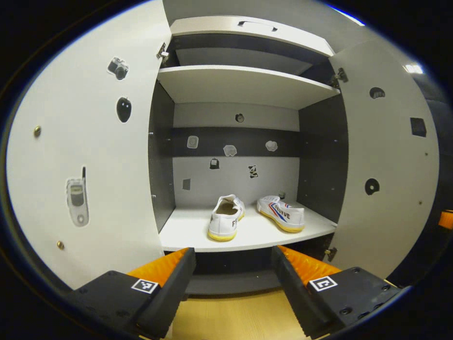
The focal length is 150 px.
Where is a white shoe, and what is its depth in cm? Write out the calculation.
Location: (227, 222)
Edges: (212, 211), (237, 223)
Size in pixels = sqrt((237 - 212)**2 + (223 - 211)**2) = 28 px
Real size ~ 6.2 cm
Depth = focal length * real size / size in pixels = 150 * 6.2 / 28 = 33.2 cm
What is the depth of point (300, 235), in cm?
31.9
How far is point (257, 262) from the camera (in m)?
0.449
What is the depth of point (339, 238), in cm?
30.8
